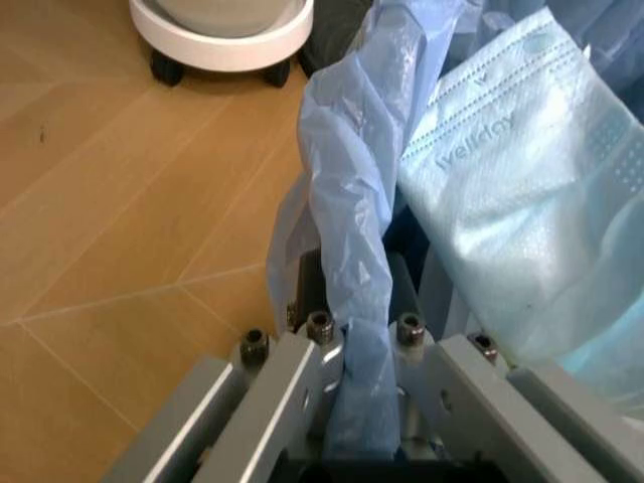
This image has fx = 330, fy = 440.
Report the depth value at the spot at 32,372. A rough figure will do.
=> 41 cm
Report the depth value at the spot at 208,156. A rough figure will do.
=> 61 cm
Report the depth value at the spot at 298,24. A rough figure will do.
=> 67 cm
Report the depth value at the spot at 102,394. A rough figure will do.
=> 41 cm
Report the depth value at the spot at 74,26. A rough figure will do.
=> 73 cm
Report the depth value at the spot at 187,131. A rough figure will do.
=> 63 cm
distance camera the spot at 190,210
A rough figure will do.
=> 55 cm
Could you tell me how far apart the spot at 102,394 and the spot at 187,131 really are? A rough figure will do.
=> 38 cm
